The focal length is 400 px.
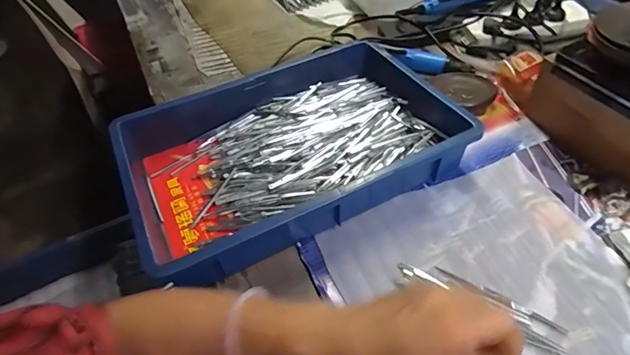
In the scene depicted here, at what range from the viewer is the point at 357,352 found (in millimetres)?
255

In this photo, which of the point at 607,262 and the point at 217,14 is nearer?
the point at 607,262

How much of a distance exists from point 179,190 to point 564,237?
499mm

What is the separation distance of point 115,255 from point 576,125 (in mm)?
750

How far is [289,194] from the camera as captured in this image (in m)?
0.53

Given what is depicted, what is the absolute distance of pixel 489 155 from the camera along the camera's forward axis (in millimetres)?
580

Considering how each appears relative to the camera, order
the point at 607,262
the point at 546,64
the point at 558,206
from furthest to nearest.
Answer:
the point at 546,64 > the point at 558,206 > the point at 607,262

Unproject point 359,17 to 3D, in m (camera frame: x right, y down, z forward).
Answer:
(0.098, -0.352, 0.883)

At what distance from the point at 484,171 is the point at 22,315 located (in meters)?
0.53

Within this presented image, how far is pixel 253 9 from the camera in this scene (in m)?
0.96

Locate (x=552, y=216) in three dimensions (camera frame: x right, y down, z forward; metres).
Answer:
(0.296, 0.048, 0.499)

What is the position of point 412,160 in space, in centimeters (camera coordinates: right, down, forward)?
(11.6, -2.0, 47.8)

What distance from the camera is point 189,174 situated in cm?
58.9

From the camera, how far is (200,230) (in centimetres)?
52.0

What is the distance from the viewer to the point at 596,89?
0.51m

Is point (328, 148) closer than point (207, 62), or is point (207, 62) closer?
point (328, 148)

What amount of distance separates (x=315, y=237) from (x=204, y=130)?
0.889 ft

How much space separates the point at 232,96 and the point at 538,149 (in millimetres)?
462

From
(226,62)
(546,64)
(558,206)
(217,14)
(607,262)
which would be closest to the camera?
(607,262)

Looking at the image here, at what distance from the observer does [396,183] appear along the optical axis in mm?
502

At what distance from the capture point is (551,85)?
56.6 centimetres

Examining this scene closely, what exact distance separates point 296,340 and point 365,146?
13.46 inches

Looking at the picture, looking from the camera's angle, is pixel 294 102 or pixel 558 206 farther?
pixel 294 102
